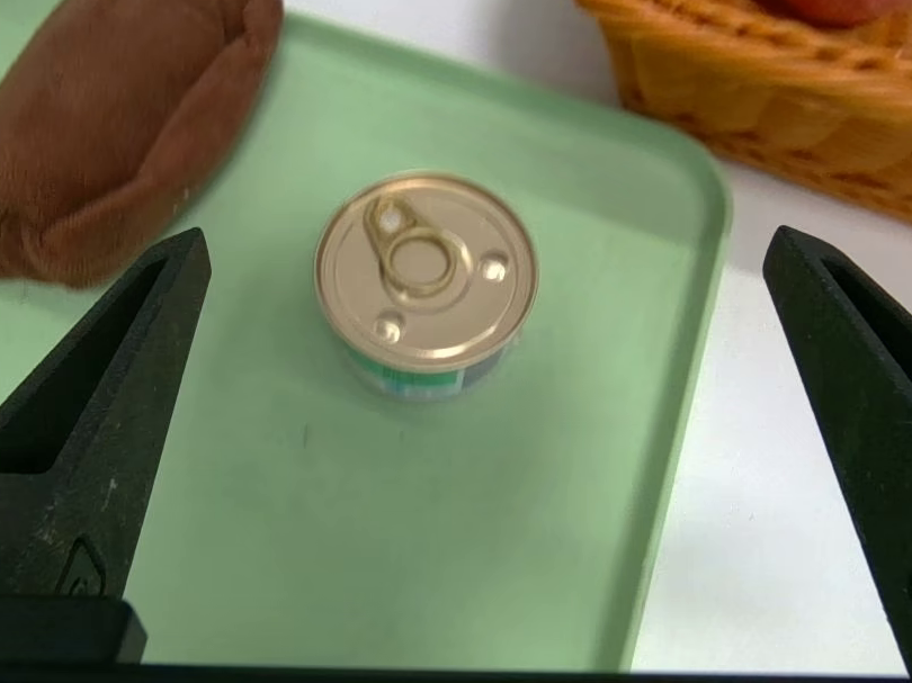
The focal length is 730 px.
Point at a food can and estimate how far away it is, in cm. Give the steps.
Location: (422, 253)
Edges: (335, 333), (525, 229)
Size in the image = sqrt((525 - 335)^2 + (333 - 229)^2) = 217 px
Actual size ≈ 6.5 cm
Depth = focal length * actual size / size in the image = 730 * 6.5 / 217 = 21.9 cm
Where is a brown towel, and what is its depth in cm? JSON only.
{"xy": [103, 133], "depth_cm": 21.2}
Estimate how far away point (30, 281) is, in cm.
25.3
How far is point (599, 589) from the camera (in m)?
0.213
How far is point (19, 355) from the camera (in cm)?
24.1
